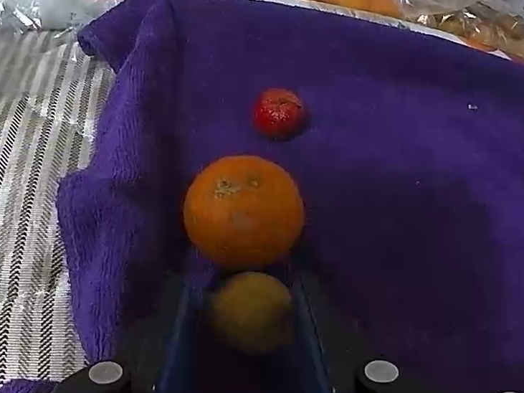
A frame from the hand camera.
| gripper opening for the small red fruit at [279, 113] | 2.4 centimeters |
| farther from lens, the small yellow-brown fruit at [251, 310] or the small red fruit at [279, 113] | the small red fruit |
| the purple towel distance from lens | 18.8 centimeters |
